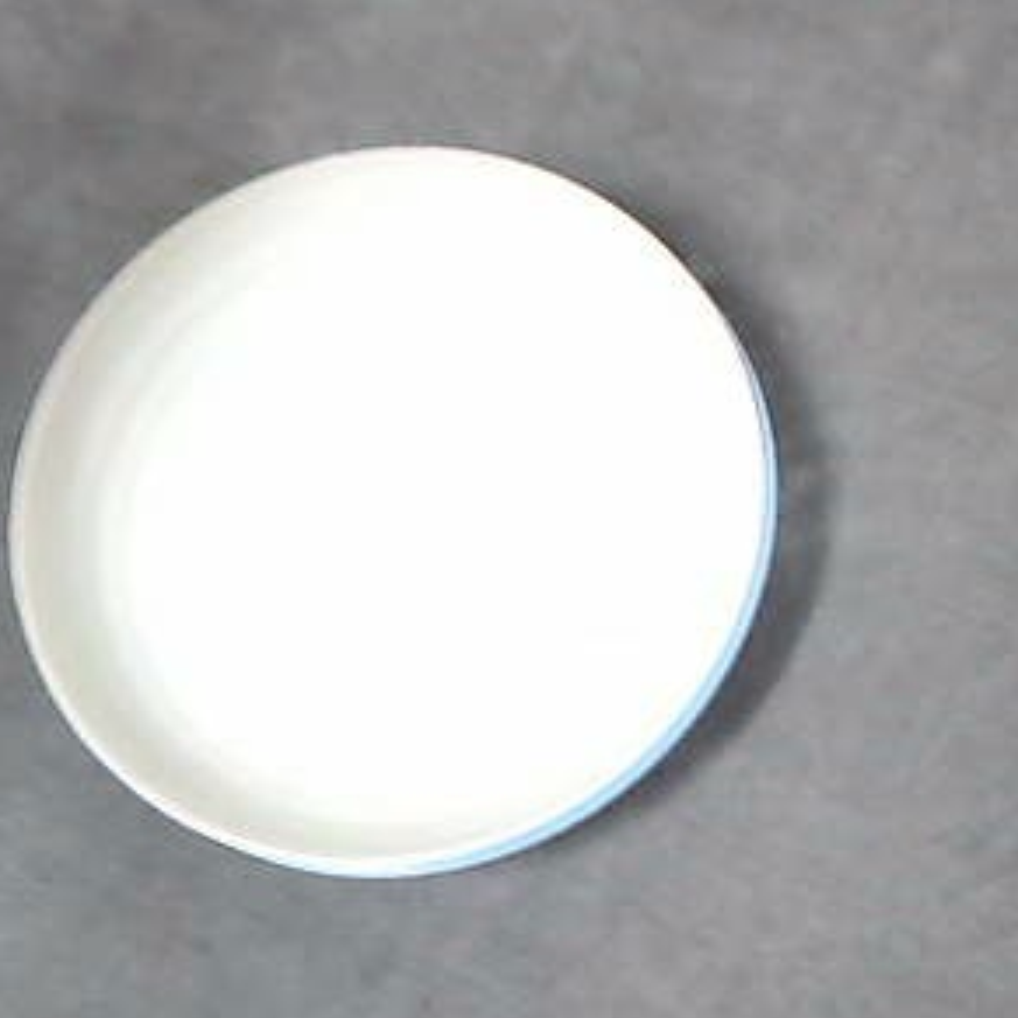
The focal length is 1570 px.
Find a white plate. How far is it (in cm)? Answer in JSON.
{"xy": [393, 529], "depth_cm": 44.3}
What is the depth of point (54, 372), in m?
0.451
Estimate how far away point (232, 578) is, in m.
0.448
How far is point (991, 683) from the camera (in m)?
0.402
